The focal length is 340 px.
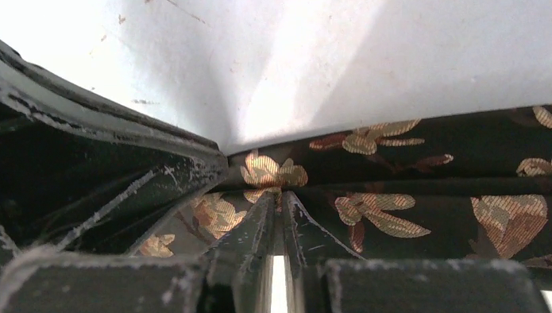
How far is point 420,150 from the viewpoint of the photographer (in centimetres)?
12.0

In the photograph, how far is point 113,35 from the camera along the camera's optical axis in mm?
159

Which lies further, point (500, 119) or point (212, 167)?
point (212, 167)

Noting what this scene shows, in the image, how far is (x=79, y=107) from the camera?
9.3 centimetres

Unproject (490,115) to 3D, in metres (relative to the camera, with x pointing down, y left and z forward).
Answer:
(-0.013, -0.069, 0.109)

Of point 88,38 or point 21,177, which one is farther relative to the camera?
point 88,38

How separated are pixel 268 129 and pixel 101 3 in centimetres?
9.7

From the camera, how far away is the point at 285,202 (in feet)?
0.45

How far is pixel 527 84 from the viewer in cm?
10.7

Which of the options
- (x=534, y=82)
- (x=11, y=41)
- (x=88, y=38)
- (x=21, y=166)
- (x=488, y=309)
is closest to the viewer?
(x=488, y=309)

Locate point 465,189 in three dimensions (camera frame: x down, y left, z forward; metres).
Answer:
(0.011, -0.066, 0.118)

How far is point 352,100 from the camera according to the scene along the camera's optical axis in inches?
5.08

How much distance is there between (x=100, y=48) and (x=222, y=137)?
75 mm

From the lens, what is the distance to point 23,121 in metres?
0.08

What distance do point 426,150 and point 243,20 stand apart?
85 millimetres

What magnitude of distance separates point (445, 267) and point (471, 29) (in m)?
0.10

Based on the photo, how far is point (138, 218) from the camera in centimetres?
12.4

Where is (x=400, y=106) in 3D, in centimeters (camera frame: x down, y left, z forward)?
(-1.8, -4.5, 12.4)

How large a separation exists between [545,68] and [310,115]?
7.8cm

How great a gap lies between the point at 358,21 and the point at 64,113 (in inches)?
3.77

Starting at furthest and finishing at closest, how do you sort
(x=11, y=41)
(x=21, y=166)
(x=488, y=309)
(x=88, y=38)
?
(x=11, y=41)
(x=88, y=38)
(x=21, y=166)
(x=488, y=309)

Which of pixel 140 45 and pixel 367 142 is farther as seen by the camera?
pixel 140 45

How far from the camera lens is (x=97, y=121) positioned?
95mm
